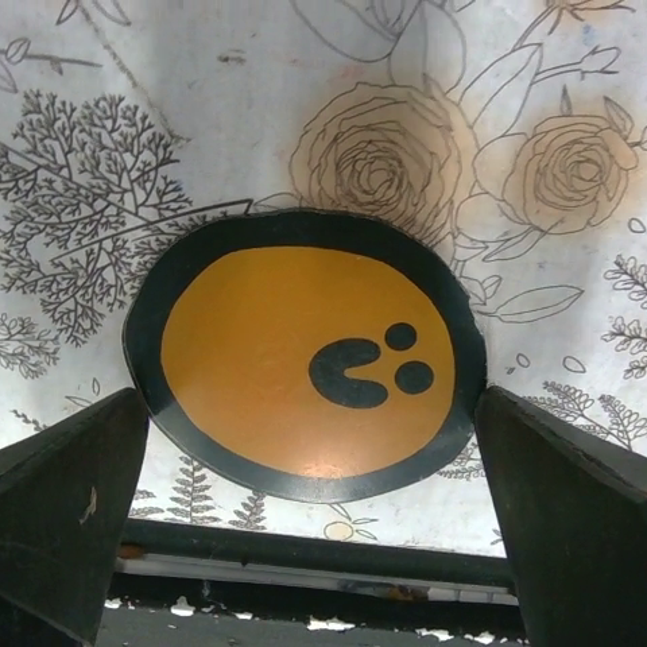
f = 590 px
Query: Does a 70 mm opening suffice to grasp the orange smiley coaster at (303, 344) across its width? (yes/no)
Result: No.
